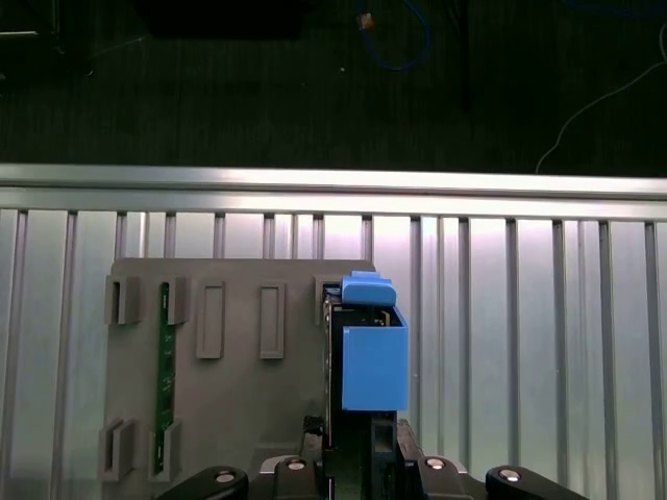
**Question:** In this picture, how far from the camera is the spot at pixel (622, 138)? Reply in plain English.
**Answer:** From the viewpoint of this photo, the spot at pixel (622, 138) is 118.9 centimetres away.

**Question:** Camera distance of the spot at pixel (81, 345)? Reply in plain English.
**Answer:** The distance from the camera to the spot at pixel (81, 345) is 31.9 centimetres.

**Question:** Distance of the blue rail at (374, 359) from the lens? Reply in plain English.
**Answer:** In this image, the depth of the blue rail at (374, 359) is roughly 11.8 centimetres.

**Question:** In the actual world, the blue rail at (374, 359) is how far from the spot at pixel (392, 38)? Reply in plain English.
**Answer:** Measured in 3D, the distance from the blue rail at (374, 359) to the spot at pixel (392, 38) is 125.5 centimetres.

